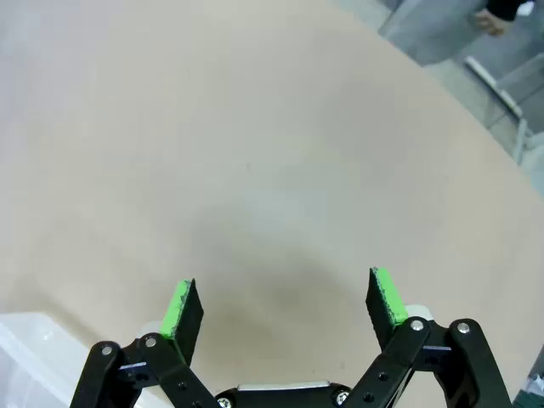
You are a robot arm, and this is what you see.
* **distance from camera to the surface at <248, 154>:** 23.9 cm
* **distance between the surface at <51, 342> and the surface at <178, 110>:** 23.1 cm
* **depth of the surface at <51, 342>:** 20.1 cm
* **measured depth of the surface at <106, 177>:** 22.3 cm
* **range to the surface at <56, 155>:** 21.9 cm
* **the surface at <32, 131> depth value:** 21.7 cm
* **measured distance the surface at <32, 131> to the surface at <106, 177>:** 10.1 cm
